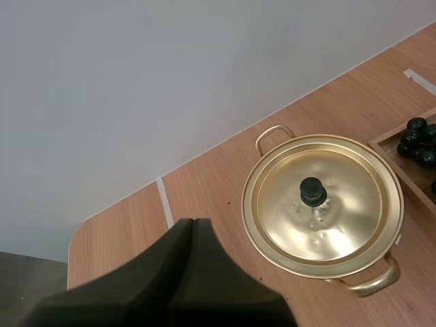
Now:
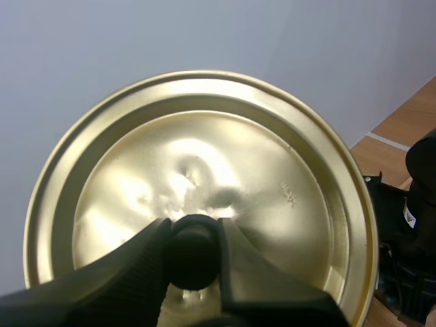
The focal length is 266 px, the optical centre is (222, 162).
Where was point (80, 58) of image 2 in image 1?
out of view
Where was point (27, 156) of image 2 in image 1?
out of view
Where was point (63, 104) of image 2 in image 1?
out of view
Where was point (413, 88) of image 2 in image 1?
out of view
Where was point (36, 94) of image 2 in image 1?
out of view
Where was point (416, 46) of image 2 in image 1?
out of view
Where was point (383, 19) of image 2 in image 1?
out of view
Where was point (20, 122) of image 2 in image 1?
out of view
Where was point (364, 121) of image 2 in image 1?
out of view
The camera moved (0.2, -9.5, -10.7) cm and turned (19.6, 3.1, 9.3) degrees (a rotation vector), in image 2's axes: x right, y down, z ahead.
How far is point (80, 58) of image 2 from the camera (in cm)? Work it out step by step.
Match in image 1: out of view, so can't triangulate
Depth ≈ 29.5 cm
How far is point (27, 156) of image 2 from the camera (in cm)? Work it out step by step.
Match in image 1: out of view, so can't triangulate
Depth ≈ 30.9 cm
